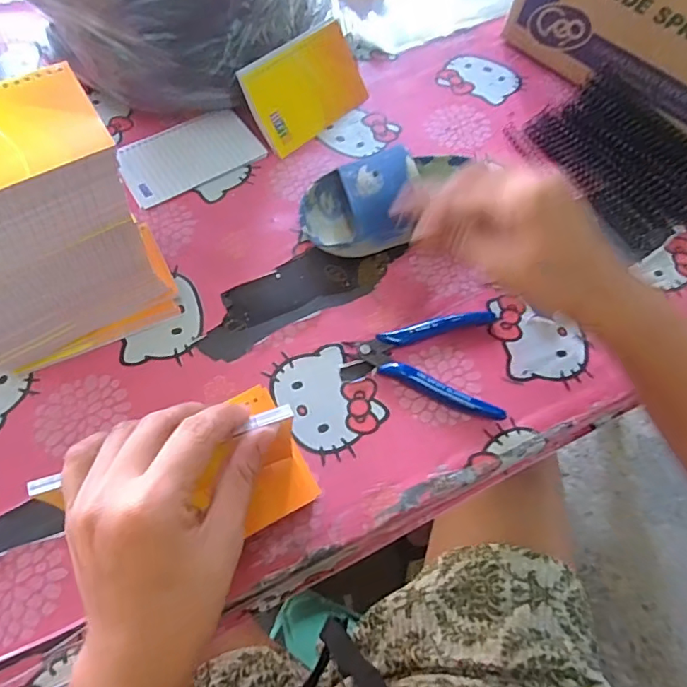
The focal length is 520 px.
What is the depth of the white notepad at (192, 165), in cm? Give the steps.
Opposite edges: (125, 184), (252, 131)
Real size across the view ≈ 13.3 cm
Apparent size = √((252 - 125)² + (184 - 131)²) = 138 px
Depth = focal length · real size / apparent size = 520 · 13.3 / 138 = 50.1 cm
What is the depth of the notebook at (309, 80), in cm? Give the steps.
Opposite edges: (253, 118), (356, 61)
Real size across the view ≈ 11.6 cm
Apparent size = √((356 - 253)² + (118 - 61)²) = 118 px
Depth = focal length · real size / apparent size = 520 · 11.6 / 118 = 51.1 cm
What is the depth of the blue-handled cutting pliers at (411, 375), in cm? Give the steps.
Opposite edges: (341, 369), (506, 417)
Real size across the view ≈ 13.2 cm
Apparent size = √((506 - 341)² + (417 - 369)²) = 172 px
Depth = focal length · real size / apparent size = 520 · 13.2 / 172 = 39.9 cm
